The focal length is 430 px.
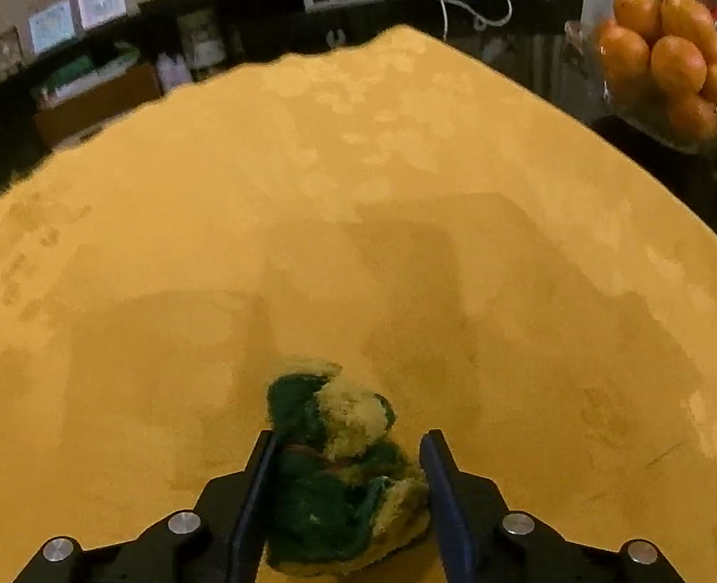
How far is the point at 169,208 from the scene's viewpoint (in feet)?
0.817

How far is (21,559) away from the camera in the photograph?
0.108 metres

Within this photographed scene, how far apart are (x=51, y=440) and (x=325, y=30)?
3.791ft

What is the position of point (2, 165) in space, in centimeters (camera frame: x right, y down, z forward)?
(-97.0, -38.5, 84.6)

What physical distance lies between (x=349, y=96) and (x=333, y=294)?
224 millimetres

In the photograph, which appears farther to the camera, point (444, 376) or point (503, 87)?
point (503, 87)

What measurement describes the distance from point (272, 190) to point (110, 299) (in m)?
0.113

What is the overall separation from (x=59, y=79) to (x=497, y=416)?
1283mm

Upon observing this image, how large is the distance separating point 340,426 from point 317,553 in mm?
35

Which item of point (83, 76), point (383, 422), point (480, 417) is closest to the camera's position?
point (383, 422)

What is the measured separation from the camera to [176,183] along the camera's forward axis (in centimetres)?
26.7

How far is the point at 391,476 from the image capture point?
0.346ft

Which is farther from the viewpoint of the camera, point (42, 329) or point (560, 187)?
point (560, 187)

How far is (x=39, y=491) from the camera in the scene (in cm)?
13.0

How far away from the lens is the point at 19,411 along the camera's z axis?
0.511 ft

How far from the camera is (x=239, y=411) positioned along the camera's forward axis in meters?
0.155

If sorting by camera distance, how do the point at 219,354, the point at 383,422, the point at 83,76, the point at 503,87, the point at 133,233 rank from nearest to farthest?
the point at 383,422
the point at 219,354
the point at 133,233
the point at 503,87
the point at 83,76

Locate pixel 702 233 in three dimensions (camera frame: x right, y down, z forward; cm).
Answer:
(20.7, -4.2, 19.7)

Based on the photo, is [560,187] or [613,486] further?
[560,187]

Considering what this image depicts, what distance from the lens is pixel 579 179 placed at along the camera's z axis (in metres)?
0.244

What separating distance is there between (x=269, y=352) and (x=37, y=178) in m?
0.330

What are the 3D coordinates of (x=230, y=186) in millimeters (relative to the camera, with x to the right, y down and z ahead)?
(-80, -68, 258)

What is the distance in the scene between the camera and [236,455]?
0.143 meters
